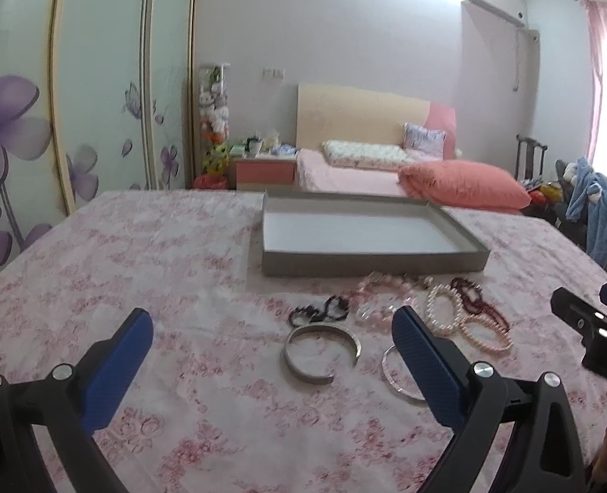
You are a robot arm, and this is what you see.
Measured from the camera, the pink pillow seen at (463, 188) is 126.2 centimetres away.
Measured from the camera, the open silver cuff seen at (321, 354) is 23.8 centimetres away.
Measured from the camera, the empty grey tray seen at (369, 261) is 33.2 centimetres away.
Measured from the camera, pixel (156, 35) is 119.5 centimetres away.
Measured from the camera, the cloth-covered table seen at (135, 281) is 29.0 centimetres away.
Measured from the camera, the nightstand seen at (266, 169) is 205.8 centimetres away.
